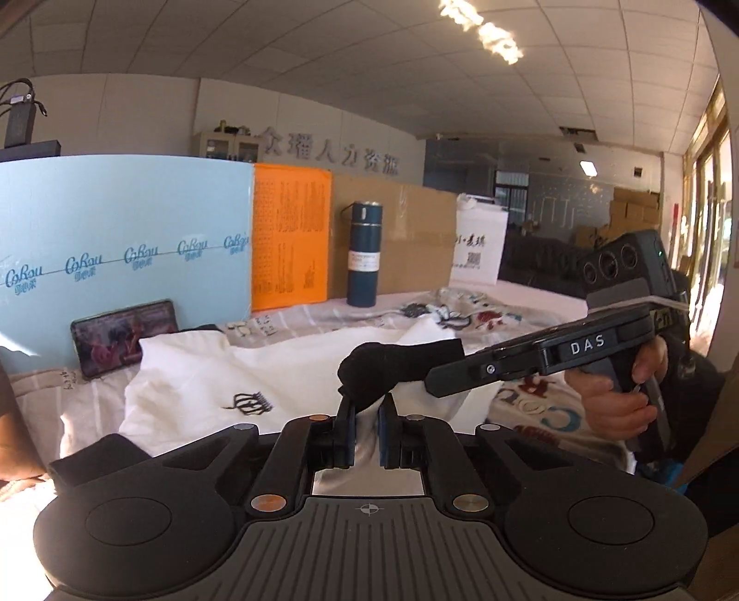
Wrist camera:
Camera-wise, the spot at 216,69 or the spot at 473,146, which is closer?
A) the spot at 473,146 B) the spot at 216,69
Answer: B
Which is closer: the spot at 603,345, the spot at 446,458?
A) the spot at 603,345 B) the spot at 446,458
Answer: B
Which is nearer to us in this shot, the spot at 284,77 or the spot at 457,125?
A) the spot at 457,125 B) the spot at 284,77
Answer: B
Let me know the depth of the spot at 185,245.
A) 0.66 m B) 0.45 m
Answer: B
How far from the spot at 446,458 is the spot at 216,69?
A) 20.51 m B) 4.43 m C) 9.54 m
Answer: B
